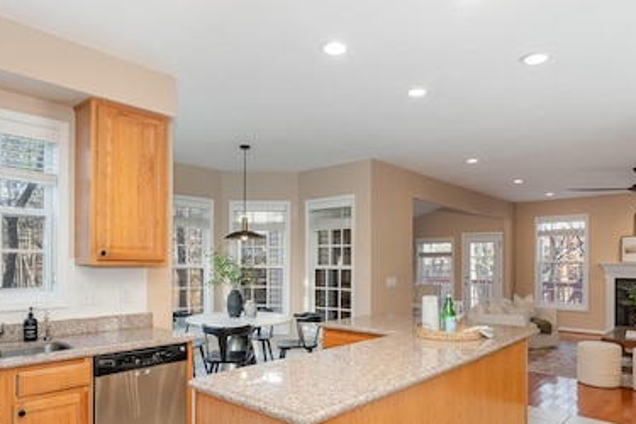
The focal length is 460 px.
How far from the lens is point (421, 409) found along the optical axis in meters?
1.99

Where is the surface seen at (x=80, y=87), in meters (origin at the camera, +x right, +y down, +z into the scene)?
(-1.48, -0.76, 2.95)

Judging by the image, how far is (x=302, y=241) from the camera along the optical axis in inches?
260

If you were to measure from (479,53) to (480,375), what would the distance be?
79.9 inches

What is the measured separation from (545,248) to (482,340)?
312 inches

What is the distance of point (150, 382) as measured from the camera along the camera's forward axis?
2736 millimetres

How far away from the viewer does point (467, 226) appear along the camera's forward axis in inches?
399

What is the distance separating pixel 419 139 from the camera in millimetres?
5080

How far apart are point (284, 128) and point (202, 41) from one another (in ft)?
5.95

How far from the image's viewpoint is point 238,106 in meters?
4.10

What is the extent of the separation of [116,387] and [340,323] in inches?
65.0

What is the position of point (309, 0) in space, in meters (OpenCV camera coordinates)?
(-0.05, -1.08, 2.53)

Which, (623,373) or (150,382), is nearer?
(150,382)

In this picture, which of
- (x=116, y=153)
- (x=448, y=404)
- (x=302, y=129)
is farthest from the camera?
(x=302, y=129)

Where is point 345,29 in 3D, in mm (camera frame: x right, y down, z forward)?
(157, -1044, 2819)

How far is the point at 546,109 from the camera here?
413cm

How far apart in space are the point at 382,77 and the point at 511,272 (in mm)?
7624

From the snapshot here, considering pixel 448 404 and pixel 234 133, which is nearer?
pixel 448 404

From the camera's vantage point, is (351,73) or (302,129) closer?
(351,73)

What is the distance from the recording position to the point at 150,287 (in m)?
3.42

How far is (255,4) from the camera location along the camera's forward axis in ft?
8.39

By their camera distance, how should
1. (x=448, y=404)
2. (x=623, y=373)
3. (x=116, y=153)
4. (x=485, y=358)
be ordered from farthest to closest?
(x=623, y=373), (x=116, y=153), (x=485, y=358), (x=448, y=404)

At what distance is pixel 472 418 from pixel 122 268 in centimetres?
255
